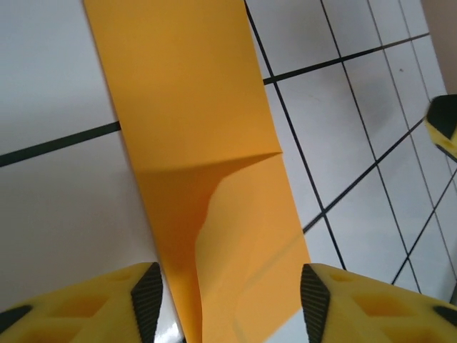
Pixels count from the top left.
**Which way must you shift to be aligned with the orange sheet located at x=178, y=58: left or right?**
left

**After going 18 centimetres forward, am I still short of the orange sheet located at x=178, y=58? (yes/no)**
No.

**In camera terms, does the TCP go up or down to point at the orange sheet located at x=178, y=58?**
up

